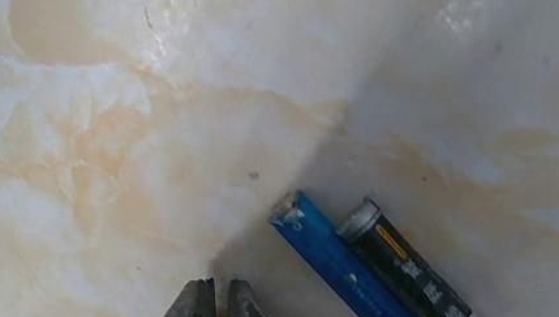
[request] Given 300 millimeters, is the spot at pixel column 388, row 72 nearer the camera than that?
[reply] yep
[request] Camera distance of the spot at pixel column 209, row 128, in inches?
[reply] Maybe 5.4 inches.
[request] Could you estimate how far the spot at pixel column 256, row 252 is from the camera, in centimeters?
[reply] 14.3 centimeters.
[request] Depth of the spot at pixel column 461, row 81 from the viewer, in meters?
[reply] About 0.114 meters from the camera.
